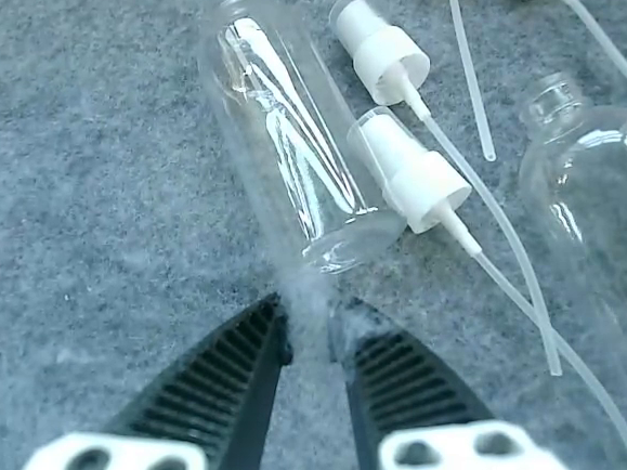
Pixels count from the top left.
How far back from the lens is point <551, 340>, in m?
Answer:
Roughly 0.150 m.
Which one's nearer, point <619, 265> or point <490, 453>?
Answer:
Point <490, 453>.
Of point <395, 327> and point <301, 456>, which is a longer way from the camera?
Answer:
Point <301, 456>.
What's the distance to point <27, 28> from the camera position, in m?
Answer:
Roughly 0.209 m.
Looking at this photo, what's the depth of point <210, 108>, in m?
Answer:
Roughly 0.188 m.
